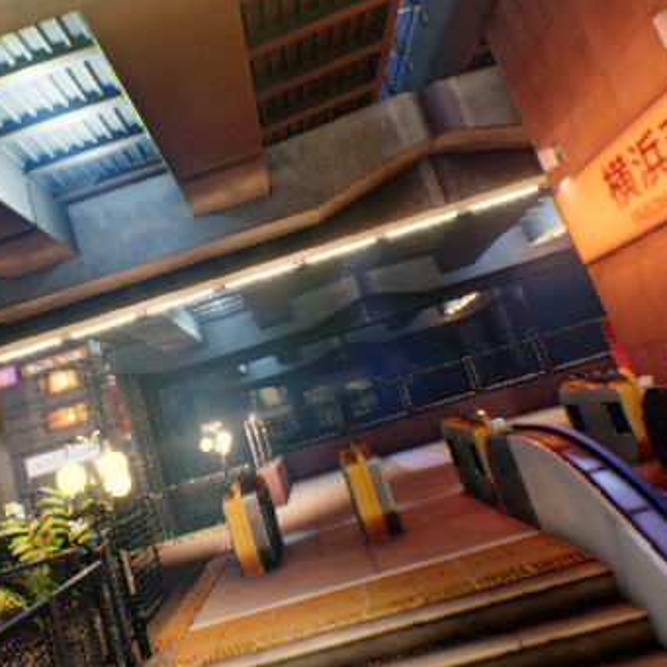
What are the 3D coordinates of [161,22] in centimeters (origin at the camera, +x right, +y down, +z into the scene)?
(-247, -444, 838)

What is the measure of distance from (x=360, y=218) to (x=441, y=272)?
2186cm

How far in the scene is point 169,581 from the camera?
9728mm

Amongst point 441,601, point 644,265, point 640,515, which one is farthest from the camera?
point 644,265

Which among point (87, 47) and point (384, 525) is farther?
point (87, 47)

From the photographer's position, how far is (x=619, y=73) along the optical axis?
1072cm

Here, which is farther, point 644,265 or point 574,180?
point 574,180

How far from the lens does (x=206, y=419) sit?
63.2m

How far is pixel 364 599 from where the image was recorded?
6.31 m

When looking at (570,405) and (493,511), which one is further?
(570,405)

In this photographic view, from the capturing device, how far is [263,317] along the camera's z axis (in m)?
34.5

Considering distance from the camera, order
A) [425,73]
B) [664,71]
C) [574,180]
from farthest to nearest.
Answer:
1. [425,73]
2. [574,180]
3. [664,71]

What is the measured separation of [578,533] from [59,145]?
496 inches

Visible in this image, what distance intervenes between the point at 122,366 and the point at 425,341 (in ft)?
165

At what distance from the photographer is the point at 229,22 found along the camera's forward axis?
8.97 metres

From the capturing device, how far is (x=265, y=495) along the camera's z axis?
975 cm

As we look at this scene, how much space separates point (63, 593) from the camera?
4794mm

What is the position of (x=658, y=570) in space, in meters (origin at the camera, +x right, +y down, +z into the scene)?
(2.13, 1.59, 4.83)

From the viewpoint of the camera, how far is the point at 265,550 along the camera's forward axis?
857cm

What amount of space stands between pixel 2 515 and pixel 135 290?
7.30 metres

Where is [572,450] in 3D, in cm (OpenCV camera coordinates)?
(207, 103, 621)

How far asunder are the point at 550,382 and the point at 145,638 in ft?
57.2

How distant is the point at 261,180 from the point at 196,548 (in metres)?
8.65
